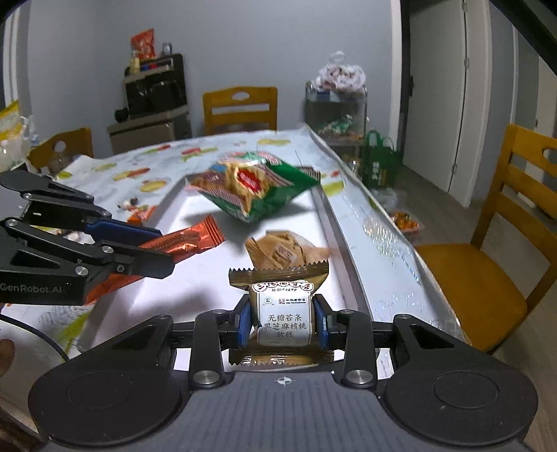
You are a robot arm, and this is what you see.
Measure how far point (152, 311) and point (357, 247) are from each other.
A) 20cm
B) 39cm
A
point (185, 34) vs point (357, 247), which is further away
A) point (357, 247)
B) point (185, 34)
B
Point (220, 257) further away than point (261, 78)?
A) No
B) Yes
A
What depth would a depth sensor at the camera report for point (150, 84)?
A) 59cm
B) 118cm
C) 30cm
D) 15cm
B
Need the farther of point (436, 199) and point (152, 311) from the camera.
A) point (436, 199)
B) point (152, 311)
A
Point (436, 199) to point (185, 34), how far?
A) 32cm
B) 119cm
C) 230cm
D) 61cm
C
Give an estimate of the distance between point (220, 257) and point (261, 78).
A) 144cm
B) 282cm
A
